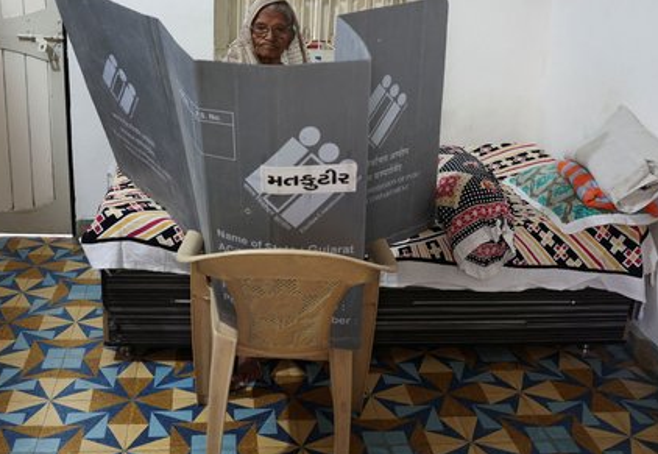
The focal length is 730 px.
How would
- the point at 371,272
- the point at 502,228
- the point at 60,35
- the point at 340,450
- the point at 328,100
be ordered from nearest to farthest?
the point at 328,100
the point at 371,272
the point at 340,450
the point at 502,228
the point at 60,35

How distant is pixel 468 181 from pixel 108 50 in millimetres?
1465

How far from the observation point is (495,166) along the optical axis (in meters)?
3.41

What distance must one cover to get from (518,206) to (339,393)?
51.7 inches

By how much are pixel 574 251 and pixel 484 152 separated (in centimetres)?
96

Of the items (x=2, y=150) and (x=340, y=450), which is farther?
(x=2, y=150)

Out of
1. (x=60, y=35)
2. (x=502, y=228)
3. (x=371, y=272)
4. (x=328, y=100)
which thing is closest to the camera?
(x=328, y=100)

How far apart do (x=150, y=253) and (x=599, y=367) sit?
5.76 feet

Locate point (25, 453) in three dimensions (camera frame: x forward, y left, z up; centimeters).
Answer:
(219, 91, -68)

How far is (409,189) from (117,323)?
130cm

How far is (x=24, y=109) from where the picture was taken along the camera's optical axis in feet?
11.5

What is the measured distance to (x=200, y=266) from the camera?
173 cm

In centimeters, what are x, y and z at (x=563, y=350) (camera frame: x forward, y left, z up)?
(298, -94, -49)

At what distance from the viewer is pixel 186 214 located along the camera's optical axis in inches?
76.9

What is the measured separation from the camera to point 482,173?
2.77 meters

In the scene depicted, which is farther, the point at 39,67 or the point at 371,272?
the point at 39,67

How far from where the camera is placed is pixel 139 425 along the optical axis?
2351 mm

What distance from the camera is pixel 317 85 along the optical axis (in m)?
1.48

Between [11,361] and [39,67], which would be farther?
[39,67]

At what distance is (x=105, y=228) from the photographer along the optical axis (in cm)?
252

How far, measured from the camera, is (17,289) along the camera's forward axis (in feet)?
10.4

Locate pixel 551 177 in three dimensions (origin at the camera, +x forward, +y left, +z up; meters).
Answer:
(2.99, -0.91, 0.21)

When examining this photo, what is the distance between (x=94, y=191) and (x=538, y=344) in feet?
7.34
